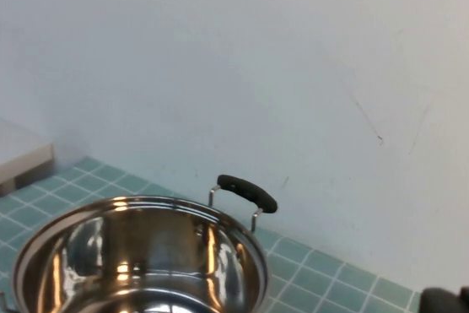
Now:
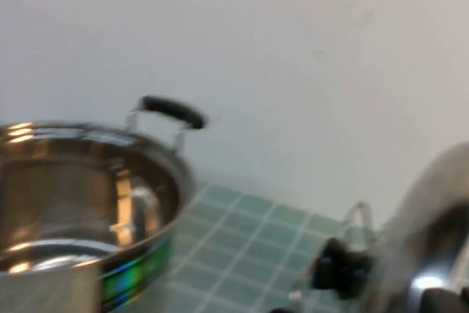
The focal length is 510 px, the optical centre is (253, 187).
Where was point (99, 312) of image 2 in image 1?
out of view
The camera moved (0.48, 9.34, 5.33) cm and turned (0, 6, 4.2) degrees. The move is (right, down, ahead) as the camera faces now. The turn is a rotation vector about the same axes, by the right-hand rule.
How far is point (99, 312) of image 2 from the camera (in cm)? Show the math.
Same point in image 1: out of view, so can't triangulate
Estimated depth ≈ 35.9 cm
